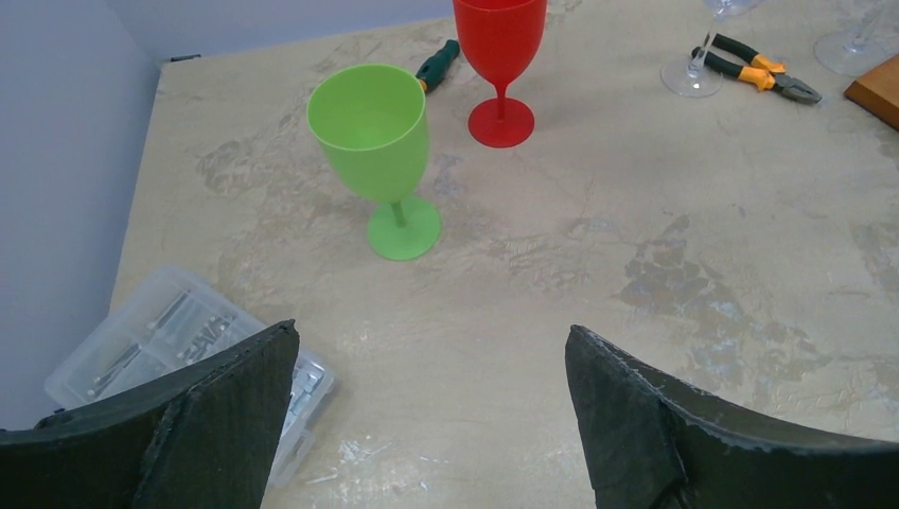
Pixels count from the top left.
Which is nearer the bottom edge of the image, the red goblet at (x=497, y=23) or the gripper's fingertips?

The gripper's fingertips are nearer the bottom of the image than the red goblet at (x=497, y=23).

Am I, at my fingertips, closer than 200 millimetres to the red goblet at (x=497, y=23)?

no

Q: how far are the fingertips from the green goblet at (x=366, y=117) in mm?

The gap between the jaw tips and the green goblet at (x=366, y=117) is about 263 millimetres.

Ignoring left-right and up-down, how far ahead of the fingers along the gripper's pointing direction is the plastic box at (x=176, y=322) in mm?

The along-axis distance from the fingertips to the plastic box works out to 151 millimetres.

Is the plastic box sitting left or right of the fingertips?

From the hand's current position, the plastic box is to the left.

